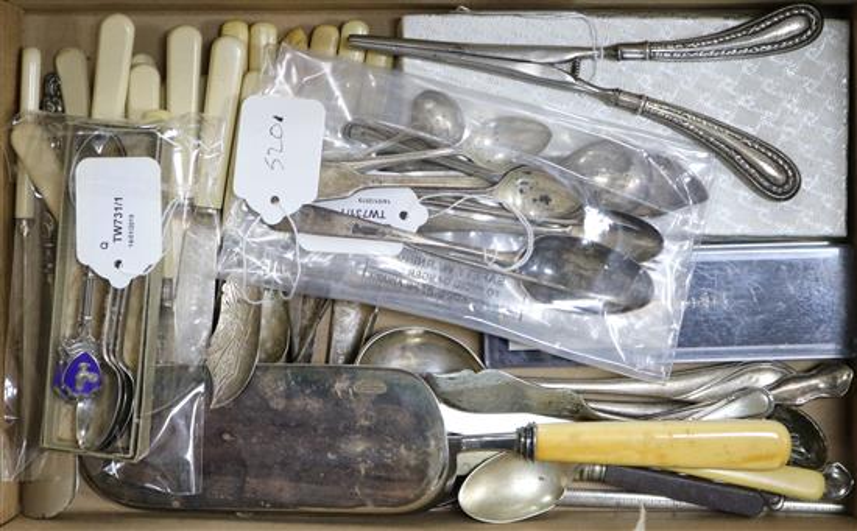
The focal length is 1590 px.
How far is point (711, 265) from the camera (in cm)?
73.5
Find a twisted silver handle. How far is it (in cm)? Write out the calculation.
Pixel: (722, 144)
Edge pixels: (606, 91), (800, 186)
Size in pixels = sqrt((800 - 606)^2 + (186 - 91)^2) = 216 px
Physical size ≈ 9.9 cm
Depth = focal length * physical size / size in pixels = 1590 * 9.9 / 216 = 72.9 cm
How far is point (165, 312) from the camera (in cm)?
71.5
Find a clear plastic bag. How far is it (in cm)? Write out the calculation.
Pixel: (533, 201)
Edge pixels: (234, 206), (687, 267)
Size in pixels = sqrt((687 - 234)^2 + (267 - 206)^2) = 457 px
Physical size ≈ 21.0 cm
Depth = focal length * physical size / size in pixels = 1590 * 21.0 / 457 = 73.1 cm
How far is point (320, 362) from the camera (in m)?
0.744
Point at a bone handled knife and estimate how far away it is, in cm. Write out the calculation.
Pixel: (19, 295)
Edge pixels: (16, 472), (31, 49)
Size in pixels = sqrt((31 - 16)^2 + (472 - 49)^2) = 423 px
Physical size ≈ 19.4 cm
Depth = focal length * physical size / size in pixels = 1590 * 19.4 / 423 = 72.9 cm
